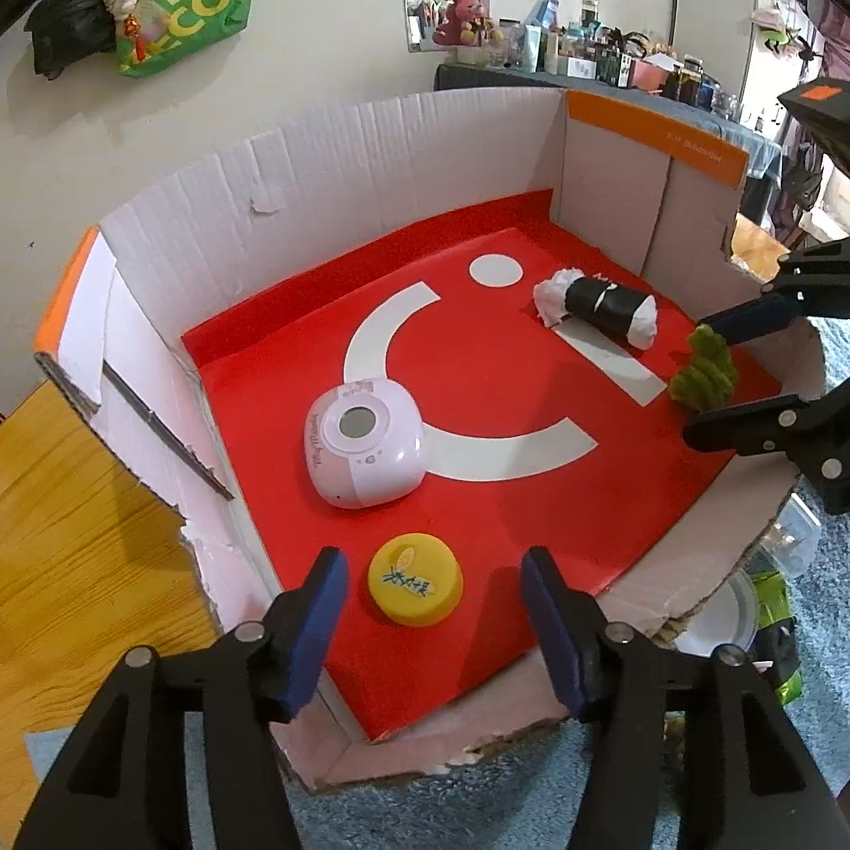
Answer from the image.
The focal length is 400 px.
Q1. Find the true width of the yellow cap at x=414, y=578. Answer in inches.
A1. Around 1.2 in across.

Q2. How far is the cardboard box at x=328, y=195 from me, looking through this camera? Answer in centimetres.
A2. I'd say 17.2 cm.

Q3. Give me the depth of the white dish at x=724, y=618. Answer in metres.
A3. I'd say 0.123 m.

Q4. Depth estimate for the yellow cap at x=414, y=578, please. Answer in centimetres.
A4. 12.4 cm from the camera.

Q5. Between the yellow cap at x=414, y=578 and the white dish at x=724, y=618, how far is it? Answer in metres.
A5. Close to 0.129 m.

